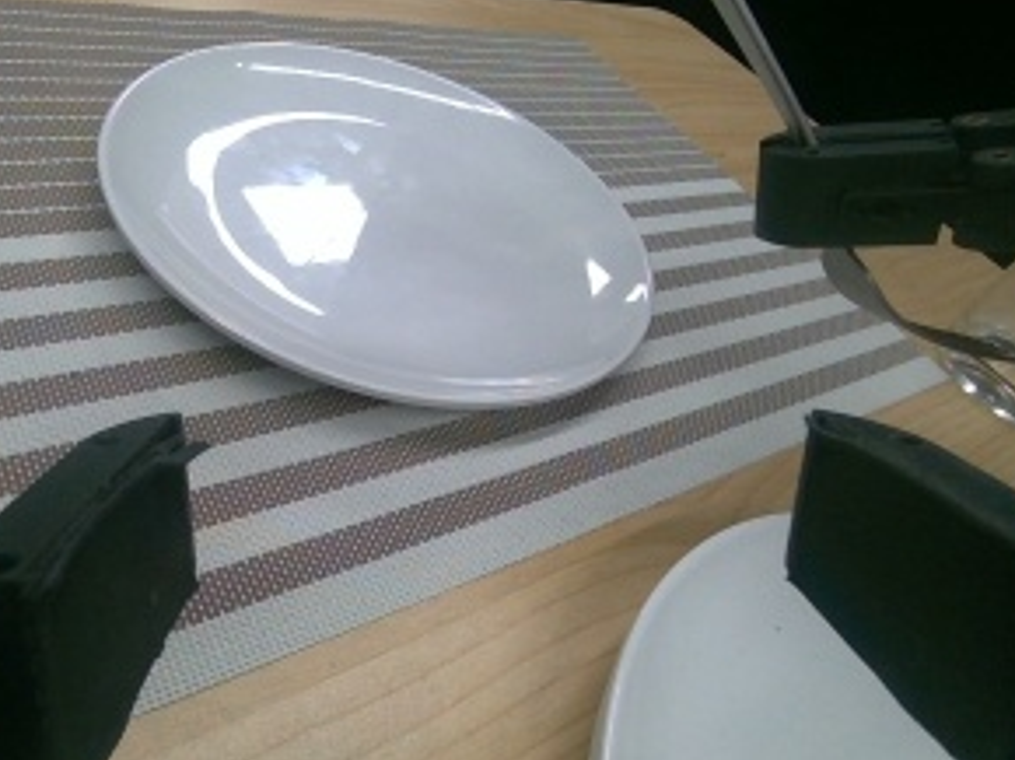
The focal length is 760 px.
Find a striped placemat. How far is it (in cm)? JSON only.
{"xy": [369, 499], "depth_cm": 20.5}
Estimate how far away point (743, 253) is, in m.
0.361
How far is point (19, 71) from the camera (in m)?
0.281
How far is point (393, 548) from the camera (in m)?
0.197
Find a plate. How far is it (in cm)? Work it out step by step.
Location: (355, 211)
Edge pixels: (107, 125), (644, 327)
Apparent size = √((644 − 107)² + (327 − 125)²) = 574 px
Real size ≈ 19.3 cm
Depth = focal length × real size / apparent size = 760 × 19.3 / 574 = 25.6 cm
